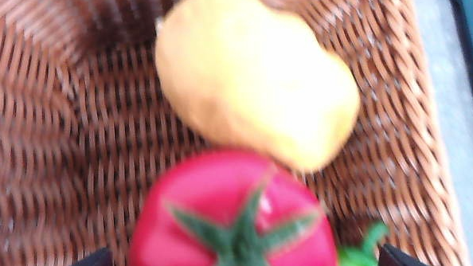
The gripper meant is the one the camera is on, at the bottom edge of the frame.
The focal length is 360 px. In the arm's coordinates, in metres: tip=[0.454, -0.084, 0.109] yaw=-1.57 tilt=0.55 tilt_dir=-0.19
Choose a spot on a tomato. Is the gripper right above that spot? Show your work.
Tomato: at (233, 258)
Spot straight below the gripper: (250, 256)
Offset right in the picture ≈ -0.006 m
Offset up in the picture ≈ 0.000 m
Picture right, in the arm's axes = (cos(yaw), sin(yaw)) = (cos(-1.57), sin(-1.57)) = (0.001, -1.000)
Picture up, in the arm's axes = (-sin(yaw), cos(yaw)) = (1.000, 0.001)
Move = offset right * picture right + offset up * picture up = -0.006 * (0.001, -1.000) + 0.000 * (1.000, 0.001) = (0.000, 0.006) m
Goal = tip + move = (0.454, -0.084) + (0.000, 0.006) = (0.454, -0.078) m
Distance to move = sqrt(0.000^2 + 0.006^2) = 0.006 m
Lined up (within 0.02 m)? 0.006 < 0.02, so yes
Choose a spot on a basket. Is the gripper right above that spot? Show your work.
Basket: at (84, 129)
Spot straight below the gripper: (250, 256)
Offset right in the picture ≈ -0.078 m
Offset up in the picture ≈ 0.062 m
Picture right, in the arm's axes = (cos(yaw), sin(yaw)) = (cos(-1.57), sin(-1.57)) = (0.001, -1.000)
Picture up, in the arm's axes = (-sin(yaw), cos(yaw)) = (1.000, 0.001)
Move = offset right * picture right + offset up * picture up = -0.078 * (0.001, -1.000) + 0.062 * (1.000, 0.001) = (0.062, 0.078) m
Goal = tip + move = (0.454, -0.084) + (0.062, 0.078) = (0.516, -0.006) m
Distance to move = sqrt(0.062^2 + 0.078^2) = 0.100 m
Lined up (within 0.02 m)? 0.100 >= 0.02, so no
